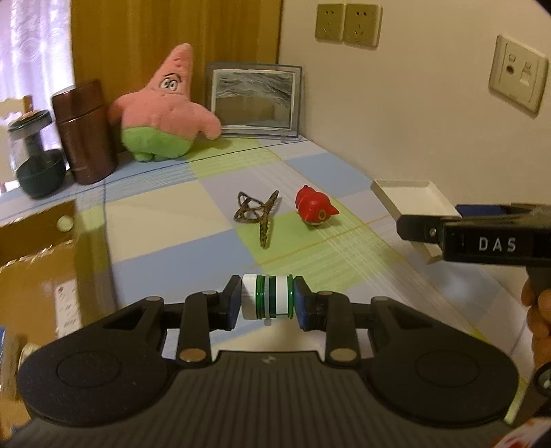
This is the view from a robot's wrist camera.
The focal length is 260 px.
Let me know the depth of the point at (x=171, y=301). Approx. 9.9 in.
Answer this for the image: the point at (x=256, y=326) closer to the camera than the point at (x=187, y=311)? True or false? False.
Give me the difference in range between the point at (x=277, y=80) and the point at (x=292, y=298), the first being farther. Approx. 15.6 in.
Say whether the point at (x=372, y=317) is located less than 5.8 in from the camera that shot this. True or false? True.
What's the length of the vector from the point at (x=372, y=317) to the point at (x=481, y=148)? Approx. 13.7 in.
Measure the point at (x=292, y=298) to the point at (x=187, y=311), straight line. Approx. 2.4 in.
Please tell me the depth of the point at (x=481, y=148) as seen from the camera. Approx. 10.4 in.
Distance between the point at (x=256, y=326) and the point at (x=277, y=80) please Approx. 20.1 in.
